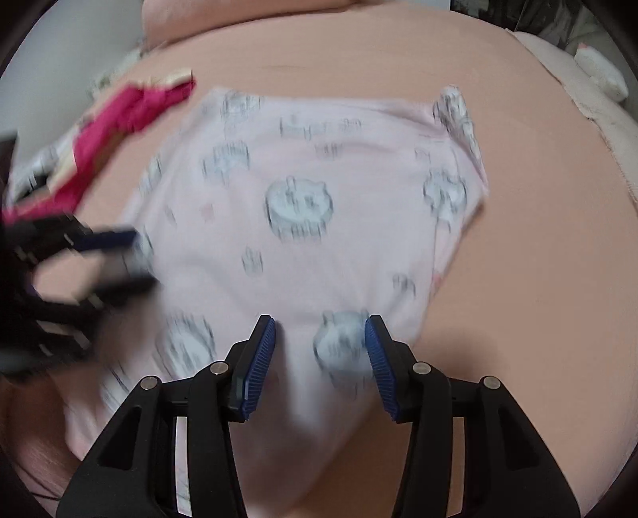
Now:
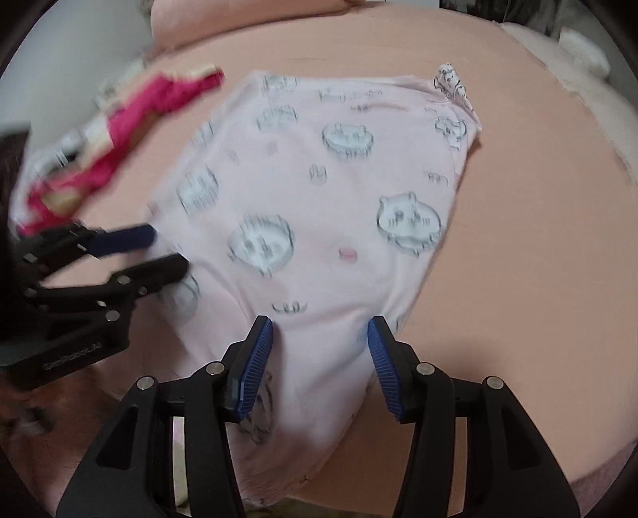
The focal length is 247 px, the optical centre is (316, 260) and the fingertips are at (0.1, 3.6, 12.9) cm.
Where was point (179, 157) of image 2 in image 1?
[126, 204]
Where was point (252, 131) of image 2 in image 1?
[196, 178]
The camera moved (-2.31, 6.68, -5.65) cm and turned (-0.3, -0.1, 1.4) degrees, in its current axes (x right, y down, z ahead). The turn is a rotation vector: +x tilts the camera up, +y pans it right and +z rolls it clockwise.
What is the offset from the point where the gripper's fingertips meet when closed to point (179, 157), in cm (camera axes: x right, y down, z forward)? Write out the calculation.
Same point in image 1: (126, 204)
Lens distortion: too large to triangulate
Estimated depth ≈ 23.1 cm
Right of the camera ≈ -15.5 cm
Down from the camera ≈ -11.8 cm
Offset = (right, down, depth) − fingertips = (-15.5, -11.8, 23.1) − (0.1, 3.6, 12.9) = (-15.6, -15.4, 10.2) cm
Between the fingers? no
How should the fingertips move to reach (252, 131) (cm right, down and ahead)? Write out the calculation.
Same point in image 1: (196, 178)
Lens distortion: significant, but it mostly cancels in the depth
With the camera's turn undone = (196, 178) rotated by (0.3, 0.1, -1.4) degrees = (194, 180)
Disparity in x = 194 − 252 = -58 px
Pixels from centre = 194 − 316 = -122 px
Depth = (focal length × move right − pixels from centre × move ahead) ÷ disparity = (247 × (-2.31) − (-122) × (-5.65)) ÷ (-58) = (-570.57 − 689.3) ÷ (-58) = -1259.87 ÷ (-58) = 21.7 cm
Right of the camera ≈ -6.4 cm
Down from the camera ≈ -13.0 cm
Offset = (right, down, depth) − fingertips = (-6.4, -13.0, 21.7) − (0.1, 3.6, 12.9) = (-6.5, -16.6, 8.8) cm
Between the fingers? no
